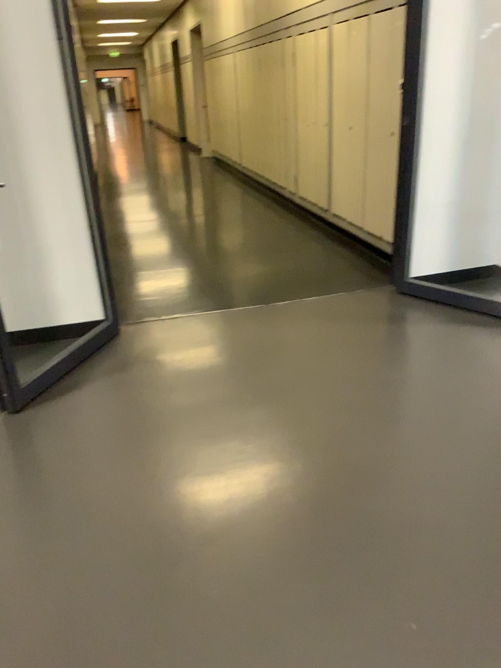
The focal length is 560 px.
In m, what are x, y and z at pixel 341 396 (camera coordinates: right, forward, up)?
(0.44, 2.63, -0.33)

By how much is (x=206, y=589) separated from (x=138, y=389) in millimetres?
1303

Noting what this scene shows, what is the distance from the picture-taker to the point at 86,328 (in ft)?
11.3

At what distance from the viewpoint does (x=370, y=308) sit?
142 inches

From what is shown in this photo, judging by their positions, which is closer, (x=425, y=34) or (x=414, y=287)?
(x=425, y=34)

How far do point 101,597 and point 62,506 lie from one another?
1.53 ft

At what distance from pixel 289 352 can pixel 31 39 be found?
6.83ft

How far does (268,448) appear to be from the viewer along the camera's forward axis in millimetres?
2293

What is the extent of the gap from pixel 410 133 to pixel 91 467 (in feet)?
9.06

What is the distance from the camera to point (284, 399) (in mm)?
2641

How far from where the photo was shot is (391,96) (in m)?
3.95

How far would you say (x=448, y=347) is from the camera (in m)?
3.05

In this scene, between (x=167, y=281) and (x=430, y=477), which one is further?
(x=167, y=281)

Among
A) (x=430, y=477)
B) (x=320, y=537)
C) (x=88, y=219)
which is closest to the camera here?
(x=320, y=537)

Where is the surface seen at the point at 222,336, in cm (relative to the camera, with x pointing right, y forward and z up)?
(-16, 333, -6)

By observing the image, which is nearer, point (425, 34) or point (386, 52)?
point (425, 34)

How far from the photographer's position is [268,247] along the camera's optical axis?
4.89 metres

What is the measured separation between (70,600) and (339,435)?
3.93 ft

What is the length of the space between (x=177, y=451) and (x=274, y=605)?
0.84m

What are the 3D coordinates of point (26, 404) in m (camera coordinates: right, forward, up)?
(-1.07, 2.66, -0.37)

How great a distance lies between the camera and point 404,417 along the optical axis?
244cm

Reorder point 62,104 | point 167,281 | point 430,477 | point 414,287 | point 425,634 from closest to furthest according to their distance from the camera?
point 425,634 < point 430,477 < point 62,104 < point 414,287 < point 167,281

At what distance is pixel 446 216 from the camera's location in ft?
12.4
